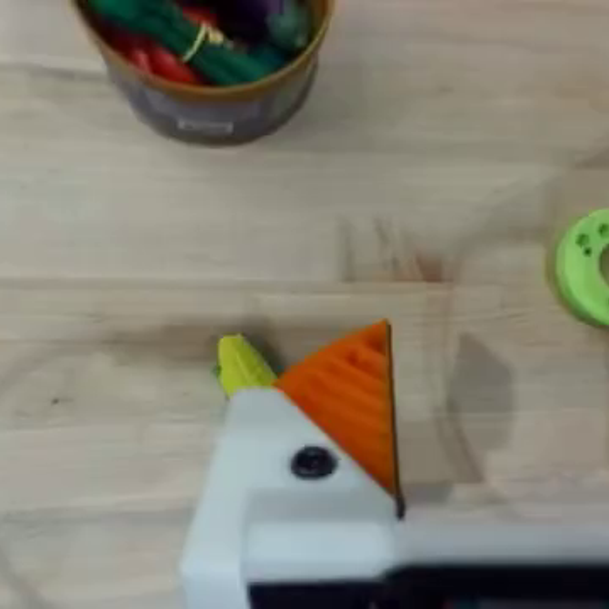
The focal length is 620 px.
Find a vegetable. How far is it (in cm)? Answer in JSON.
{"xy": [246, 362], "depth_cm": 37.6}
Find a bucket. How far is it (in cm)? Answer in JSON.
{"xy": [205, 68], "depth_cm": 34.8}
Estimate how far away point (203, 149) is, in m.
0.410
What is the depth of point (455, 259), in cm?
44.1
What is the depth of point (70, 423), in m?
0.373
